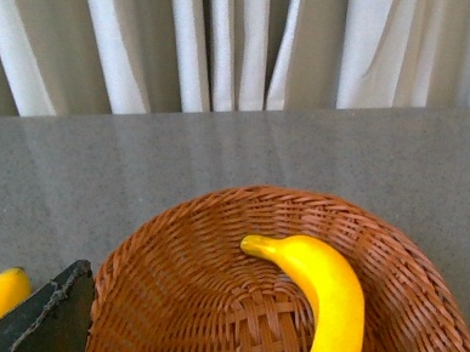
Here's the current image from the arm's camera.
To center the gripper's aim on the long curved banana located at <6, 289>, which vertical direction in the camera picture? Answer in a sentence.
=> It has to go down to point at the long curved banana located at <6, 289>.
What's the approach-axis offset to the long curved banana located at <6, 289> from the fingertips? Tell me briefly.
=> About 0.188 metres.
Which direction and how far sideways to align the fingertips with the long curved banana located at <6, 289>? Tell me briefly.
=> Probably 0.193 metres left.
